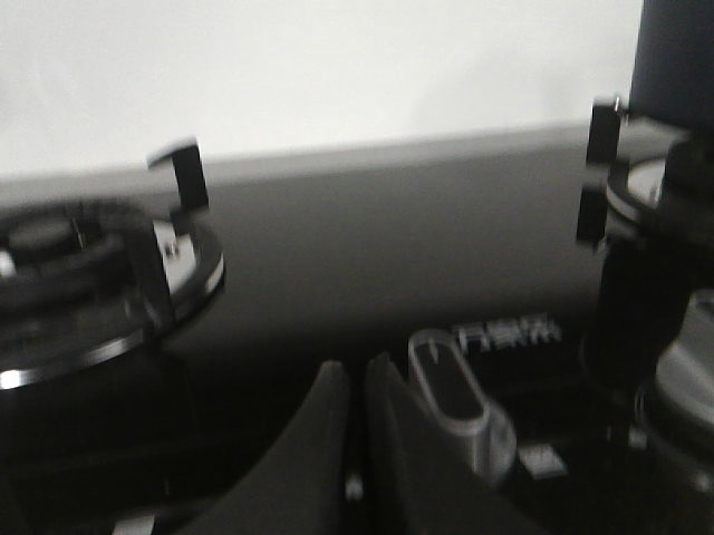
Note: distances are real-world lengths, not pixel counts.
The spot at pixel (502,77) lies at a distance from the spot at pixel (71,117) of about 42 centimetres.
From the lens, the spot at pixel (502,77) is about 57 centimetres away.
Seen from the camera, the spot at pixel (433,339) lies at a depth of 19 centimetres.
From the spot at pixel (119,365) to the spot at pixel (2,23) it is 37 centimetres.
From where the picture was taken, the spot at pixel (277,489) is about 6 centimetres away.
